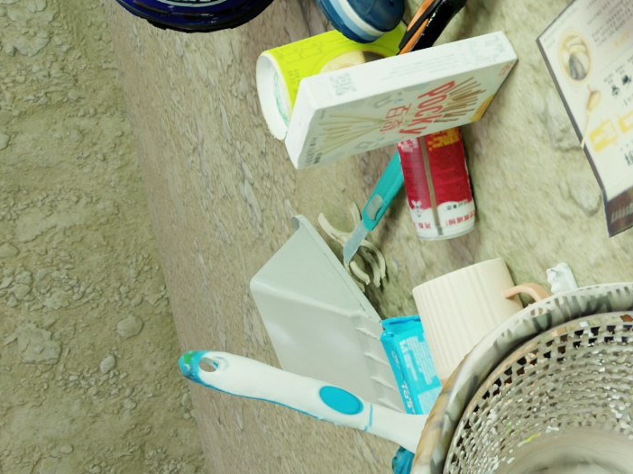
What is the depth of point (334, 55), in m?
0.676
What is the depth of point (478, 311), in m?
0.599
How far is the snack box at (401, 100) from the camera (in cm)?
58.3
